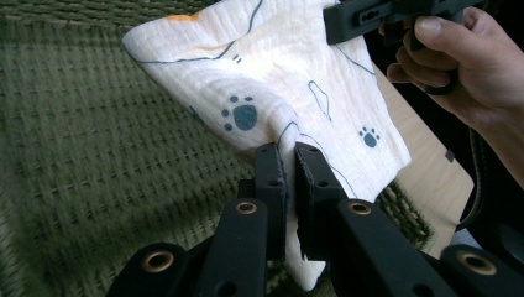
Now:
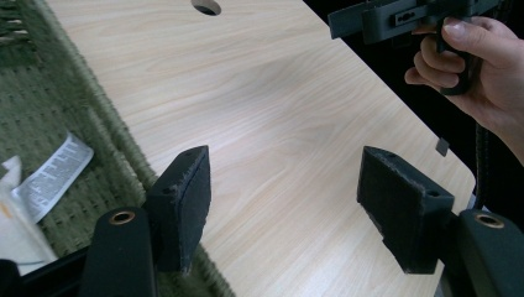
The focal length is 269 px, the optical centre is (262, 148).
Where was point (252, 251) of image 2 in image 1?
hidden
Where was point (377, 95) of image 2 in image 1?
[403, 111]
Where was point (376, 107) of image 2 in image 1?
[403, 118]
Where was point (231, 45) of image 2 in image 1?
hidden
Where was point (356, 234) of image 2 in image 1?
hidden
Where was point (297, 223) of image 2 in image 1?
hidden
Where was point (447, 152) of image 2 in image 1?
[453, 161]
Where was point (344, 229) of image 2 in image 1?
hidden
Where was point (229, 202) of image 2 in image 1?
hidden
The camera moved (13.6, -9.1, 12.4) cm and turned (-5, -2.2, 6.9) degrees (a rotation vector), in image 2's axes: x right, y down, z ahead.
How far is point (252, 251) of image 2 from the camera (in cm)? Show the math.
Same point in image 1: hidden, so can't triangulate
Depth by eye ≈ 26.0 cm
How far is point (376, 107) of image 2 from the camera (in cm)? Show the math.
Same point in image 1: (403, 118)
Lens distortion: small
Without the rotation = (403, 118) rotated by (5, 2.2, -6.9) degrees = (413, 75)
Shift in x = 413 - 376 = 37 px
Pixels from centre = 413 - 262 = 151 px
Depth = (focal length · move right - pixels from centre · move ahead) / shift = (269 · 13.6 - 151 · 12.4) / 37 = (3658.4 - 1872.4) / 37 = 1786 / 37 = 48.3 cm
